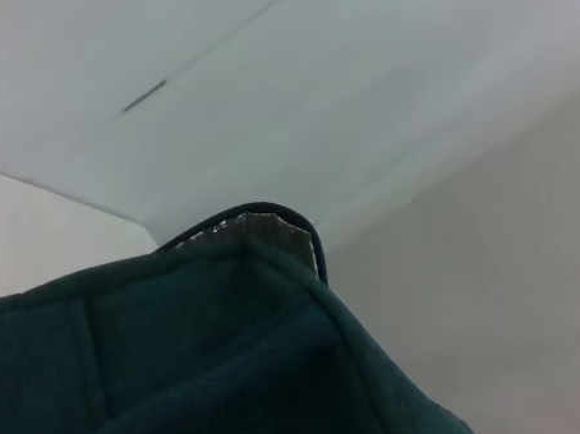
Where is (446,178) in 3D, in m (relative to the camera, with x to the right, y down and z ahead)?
(0.296, -0.075, 1.502)

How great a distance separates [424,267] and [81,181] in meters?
0.929

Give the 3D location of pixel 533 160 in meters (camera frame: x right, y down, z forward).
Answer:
(0.444, -0.105, 1.463)

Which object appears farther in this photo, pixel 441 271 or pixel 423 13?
pixel 441 271

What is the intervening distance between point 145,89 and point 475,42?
45.9 centimetres

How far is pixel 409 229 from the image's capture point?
151.8 centimetres

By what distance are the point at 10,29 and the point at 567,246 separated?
3.924 feet

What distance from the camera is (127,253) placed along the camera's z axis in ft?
2.590

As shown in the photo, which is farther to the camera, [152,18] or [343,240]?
[343,240]

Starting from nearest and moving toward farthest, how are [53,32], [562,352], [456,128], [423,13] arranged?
[53,32] < [423,13] < [456,128] < [562,352]

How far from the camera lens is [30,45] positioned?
1.579 ft

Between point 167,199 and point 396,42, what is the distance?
29.6cm

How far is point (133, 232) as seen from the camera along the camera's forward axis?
845mm

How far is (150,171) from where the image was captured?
2.490 feet

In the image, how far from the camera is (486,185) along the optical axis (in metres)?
1.480

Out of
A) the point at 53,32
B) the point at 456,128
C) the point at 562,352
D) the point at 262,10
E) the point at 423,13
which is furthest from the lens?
the point at 562,352

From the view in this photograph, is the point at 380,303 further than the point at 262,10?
Yes

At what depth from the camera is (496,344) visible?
146.1cm

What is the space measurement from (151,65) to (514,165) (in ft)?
3.375

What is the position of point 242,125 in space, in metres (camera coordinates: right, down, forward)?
(-0.048, -0.091, 0.772)

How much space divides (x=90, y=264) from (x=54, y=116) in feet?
0.518

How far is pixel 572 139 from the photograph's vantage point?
144.8 centimetres

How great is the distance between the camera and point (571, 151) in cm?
144.8
